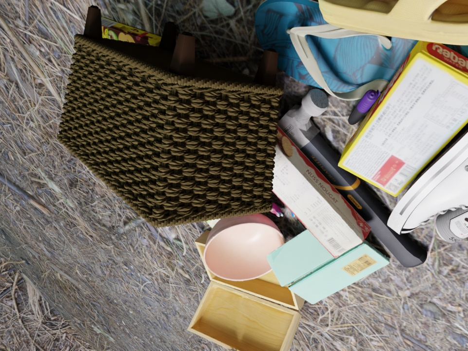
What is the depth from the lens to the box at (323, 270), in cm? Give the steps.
Edge pixels: (283, 286), (366, 242)
True span across the view ~ 16.2 cm
Span in the image = sqrt((366 - 283)**2 + (286 - 242)**2) = 94 px
Focal length ~ 450 px
Distance = focal length * true span / span in the image = 450 * 16.2 / 94 = 77.6 cm
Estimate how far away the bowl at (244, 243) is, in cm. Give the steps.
Edge pixels: (205, 243), (284, 243)
True span across the view ~ 14.8 cm
Span in the image = 284 - 205 = 79 px
Distance = focal length * true span / span in the image = 450 * 14.8 / 79 = 84.3 cm
